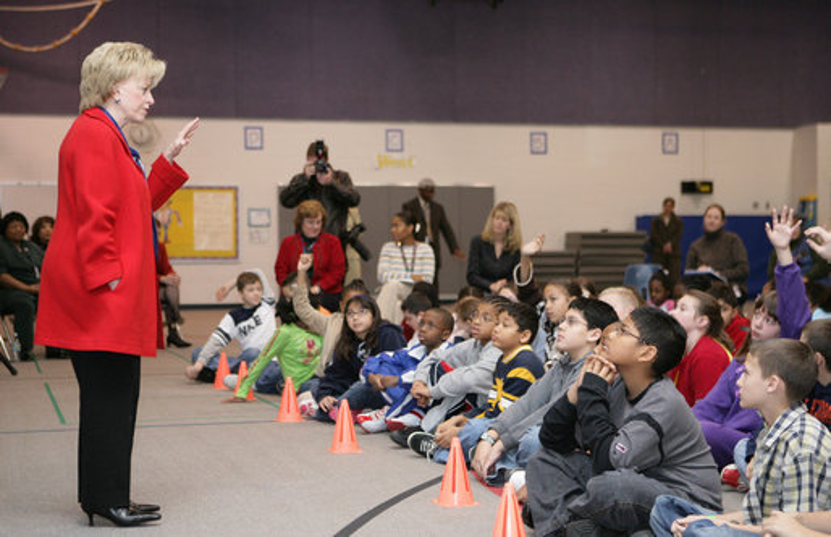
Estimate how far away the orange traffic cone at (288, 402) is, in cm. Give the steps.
Edge pixels: (290, 377), (290, 422)
Actual size ≈ 28.8 cm
Size in the image = 422 - 377 = 45 px
Focal length ≈ 980 px
Distance = focal length · actual size / size in the image = 980 · 28.8 / 45 = 627.2 cm
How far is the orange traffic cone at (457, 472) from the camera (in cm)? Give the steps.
Edge pixels: (453, 438), (471, 506)
Actual size ≈ 28.6 cm
Size in the image = √((471 - 453)² + (506 - 438)²) = 70 px
Distance = focal length · actual size / size in the image = 980 · 28.6 / 70 = 400.4 cm
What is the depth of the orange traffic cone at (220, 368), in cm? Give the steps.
Edge pixels: (225, 353), (218, 389)
Actual size ≈ 29.6 cm
Size in the image = √((225 - 218)² + (389 - 353)²) = 37 px
Distance = focal length · actual size / size in the image = 980 · 29.6 / 37 = 784.0 cm
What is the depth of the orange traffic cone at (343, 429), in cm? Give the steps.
Edge pixels: (342, 399), (355, 453)
Actual size ≈ 29.0 cm
Size in the image = √((355 - 342)² + (453 - 399)²) = 56 px
Distance = focal length · actual size / size in the image = 980 · 29.0 / 56 = 507.5 cm
